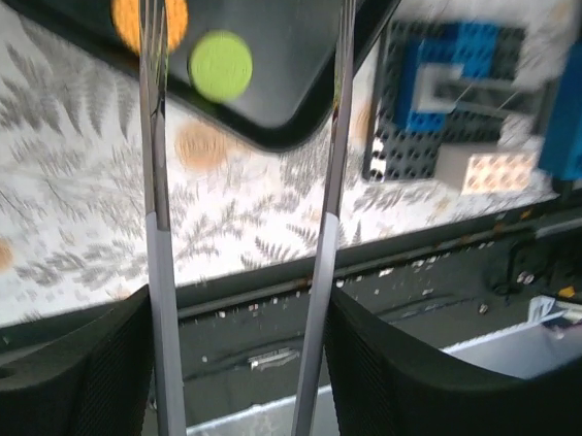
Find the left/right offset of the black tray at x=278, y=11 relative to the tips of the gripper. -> Right: 22 millimetres
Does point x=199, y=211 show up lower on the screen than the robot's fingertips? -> No
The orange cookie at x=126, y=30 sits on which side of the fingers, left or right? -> Left
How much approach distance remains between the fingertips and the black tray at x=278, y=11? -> 235 millimetres
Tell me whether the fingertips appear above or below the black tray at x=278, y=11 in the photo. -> Below
